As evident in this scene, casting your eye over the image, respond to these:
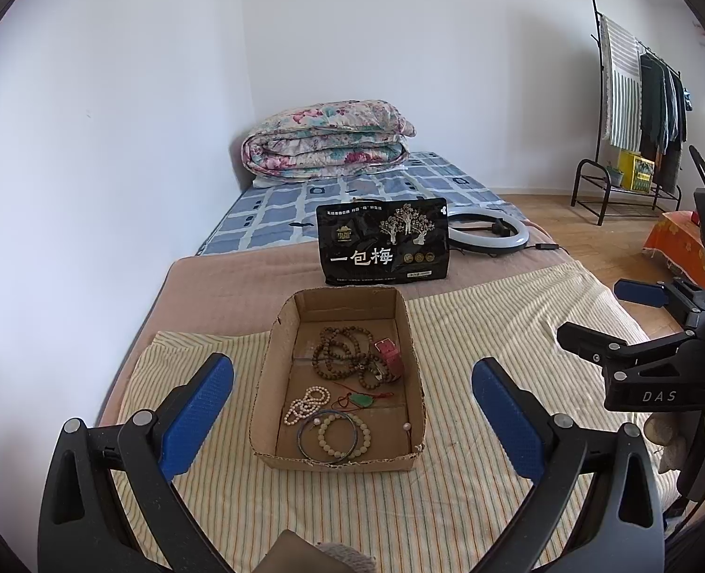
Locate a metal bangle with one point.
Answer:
[342, 437]

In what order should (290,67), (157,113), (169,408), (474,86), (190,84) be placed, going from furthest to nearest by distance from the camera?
(474,86) → (290,67) → (190,84) → (157,113) → (169,408)

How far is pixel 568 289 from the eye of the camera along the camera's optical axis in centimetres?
46.4

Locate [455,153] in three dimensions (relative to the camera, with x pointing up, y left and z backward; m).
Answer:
(0.849, -0.670, -1.641)

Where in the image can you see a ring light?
(487,233)

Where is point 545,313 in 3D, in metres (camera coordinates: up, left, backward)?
(-0.050, -0.339, -0.426)

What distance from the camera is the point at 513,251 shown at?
59.0 centimetres

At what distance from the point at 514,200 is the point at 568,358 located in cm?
172.7

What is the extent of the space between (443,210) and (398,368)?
0.30 metres

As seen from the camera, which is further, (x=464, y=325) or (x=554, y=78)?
(x=554, y=78)

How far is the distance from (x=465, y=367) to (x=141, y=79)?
0.90 meters

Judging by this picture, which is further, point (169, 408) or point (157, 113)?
point (157, 113)

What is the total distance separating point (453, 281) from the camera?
1.750ft

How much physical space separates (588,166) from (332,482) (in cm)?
241.1

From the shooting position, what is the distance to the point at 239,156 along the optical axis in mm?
1162

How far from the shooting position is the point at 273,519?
227mm

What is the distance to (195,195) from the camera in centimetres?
76.4

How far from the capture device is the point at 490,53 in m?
1.21

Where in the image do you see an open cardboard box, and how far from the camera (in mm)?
(267, 393), 314 mm

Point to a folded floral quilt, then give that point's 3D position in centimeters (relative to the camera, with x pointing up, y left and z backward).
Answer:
[325,141], at (60.8, 11.1, -111.0)

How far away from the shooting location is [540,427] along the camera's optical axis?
6.4 cm

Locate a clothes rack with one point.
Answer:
(640, 102)

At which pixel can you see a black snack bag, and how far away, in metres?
(382, 242), 0.518 metres
